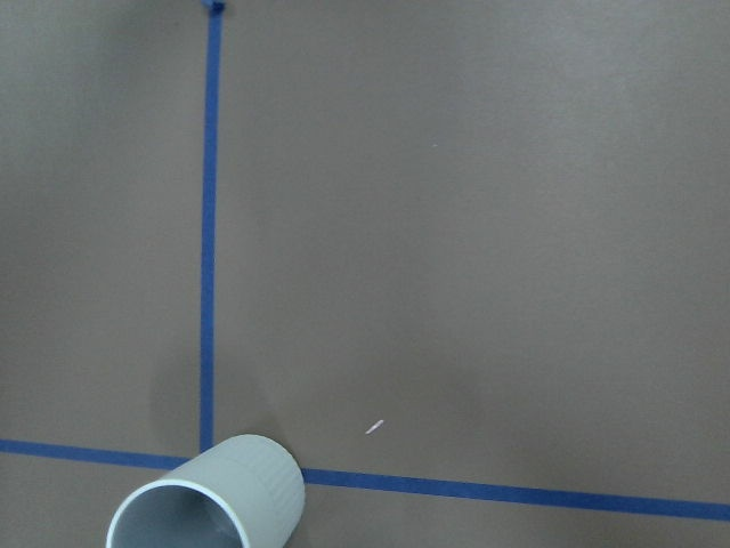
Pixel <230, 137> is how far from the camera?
Somewhere near 368 mm.
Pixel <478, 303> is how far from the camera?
Somewhere near 335 mm.
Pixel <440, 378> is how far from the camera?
Somewhere near 339 mm.
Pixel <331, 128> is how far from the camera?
Somewhere near 355 mm.
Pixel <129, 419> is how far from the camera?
Somewhere near 379 mm.
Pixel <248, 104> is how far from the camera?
Somewhere near 366 mm.
